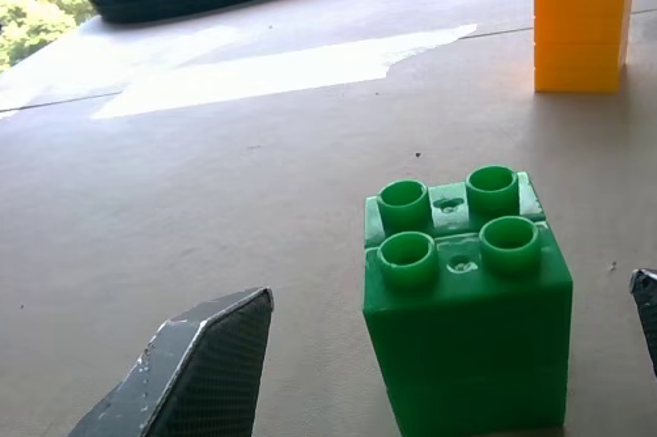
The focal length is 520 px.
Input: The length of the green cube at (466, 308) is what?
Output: Maybe 53 mm.
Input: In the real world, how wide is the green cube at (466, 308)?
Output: About 36 mm, judging by the image.
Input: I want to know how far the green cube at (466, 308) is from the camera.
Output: Roughly 87 mm.
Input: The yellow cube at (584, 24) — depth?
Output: 204 mm or so.
